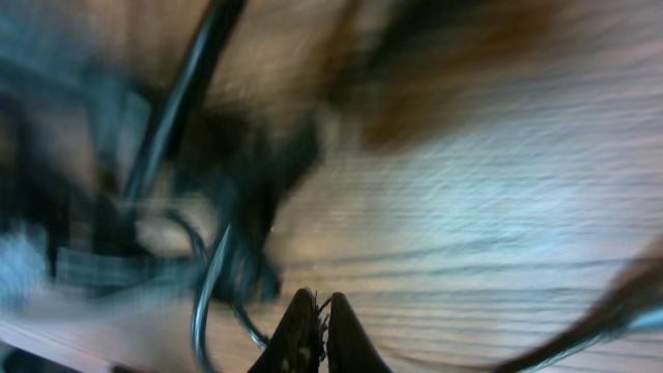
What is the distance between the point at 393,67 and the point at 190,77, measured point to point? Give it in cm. 8.1cm
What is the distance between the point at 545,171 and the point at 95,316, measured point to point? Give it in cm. 40.0cm
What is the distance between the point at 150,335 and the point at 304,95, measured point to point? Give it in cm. 28.9cm
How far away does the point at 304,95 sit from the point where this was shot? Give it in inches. 4.6in
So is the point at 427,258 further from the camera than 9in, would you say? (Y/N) N
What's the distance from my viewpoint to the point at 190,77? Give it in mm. 132mm
